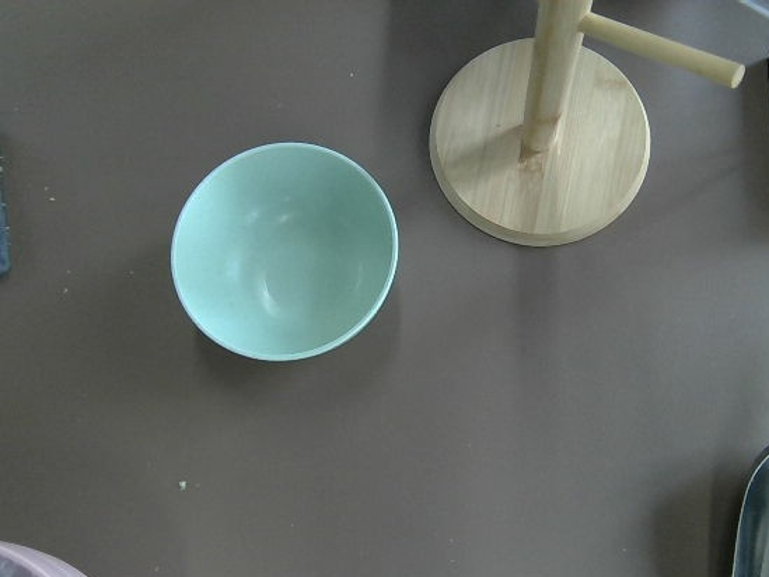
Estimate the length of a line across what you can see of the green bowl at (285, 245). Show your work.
Real size ≈ 13.4 cm
Edge pixels: (171, 251), (397, 251)
Size in the image = 397 - 171 = 226 px
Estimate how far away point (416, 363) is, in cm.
42.4
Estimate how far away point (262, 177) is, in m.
0.40
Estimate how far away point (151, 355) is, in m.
0.43
